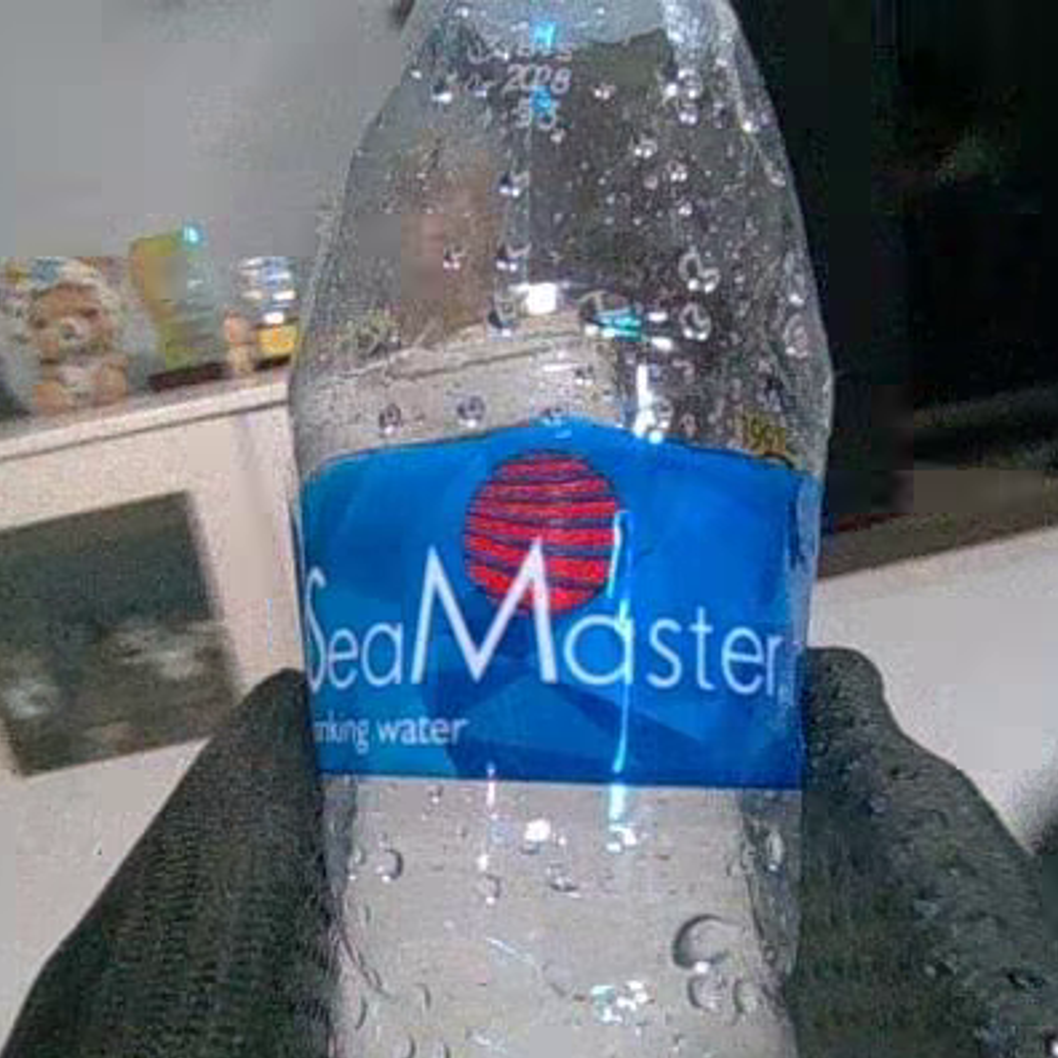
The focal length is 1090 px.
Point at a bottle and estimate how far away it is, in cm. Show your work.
Pixel: (559, 394)
Edges: (304, 646), (801, 637)
Apparent size = sqrt((801 - 304)^2 + (646 - 637)^2) = 497 px
Actual size ≈ 4.0 cm
Depth = focal length * actual size / apparent size = 1090 * 4.0 / 497 = 8.8 cm
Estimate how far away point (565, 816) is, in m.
0.077
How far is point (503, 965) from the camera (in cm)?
7.9
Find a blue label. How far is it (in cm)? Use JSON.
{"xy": [565, 602], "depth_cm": 7.7}
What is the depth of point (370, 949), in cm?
8.4
